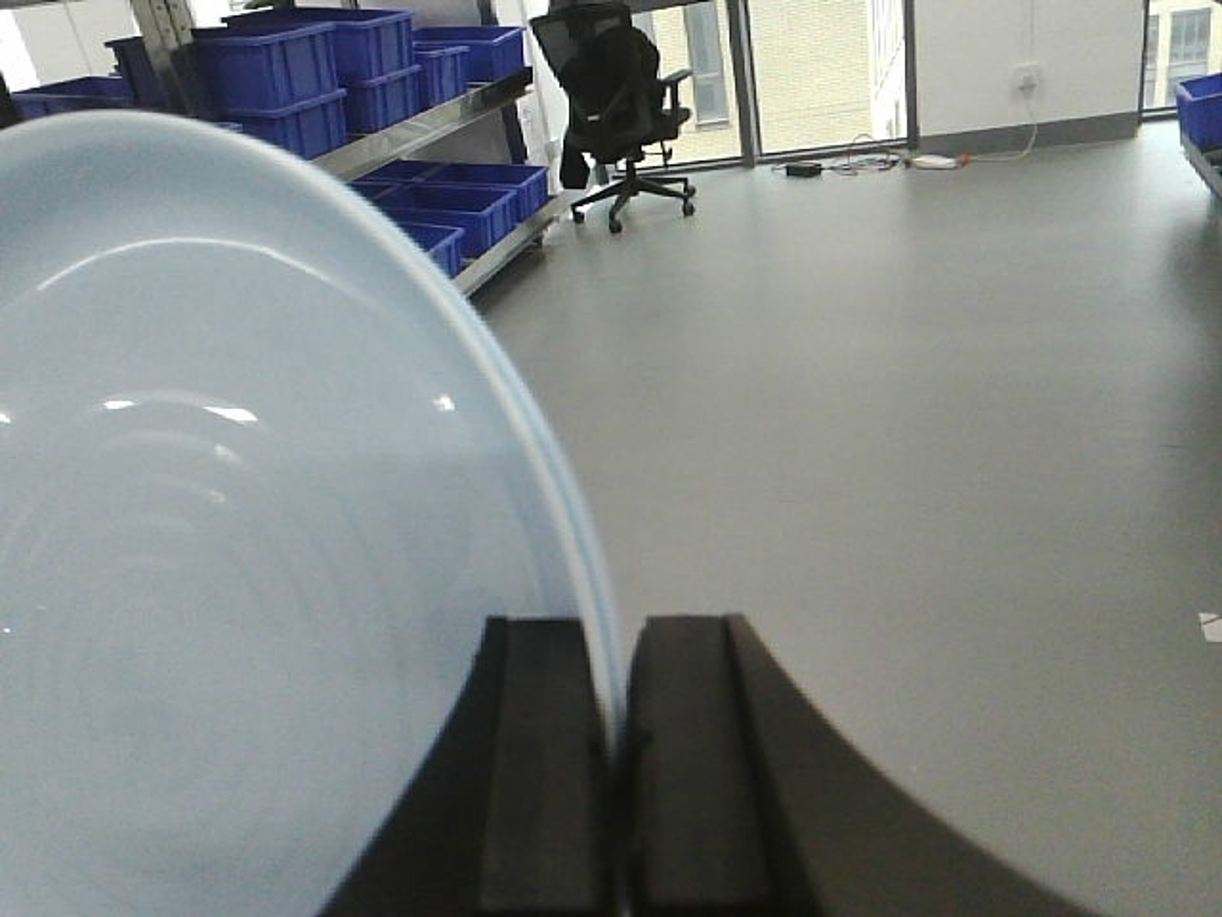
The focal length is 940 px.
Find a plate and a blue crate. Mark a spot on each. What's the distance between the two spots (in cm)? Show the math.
Plate: at (281, 469), depth ≈ 16.0 cm
Blue crate: at (270, 67), depth ≈ 228.0 cm
Difference in the image plane ≈ 115.3 cm
Depth difference = 228.0 − 16.0 = 212.0 cm
Total distance = √(difference in the image plane² + depth difference²) = √(115.3² + 212.0²) = 241.3 cm
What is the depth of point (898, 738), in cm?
137.1
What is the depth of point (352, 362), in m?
0.154
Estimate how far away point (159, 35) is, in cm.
213.1
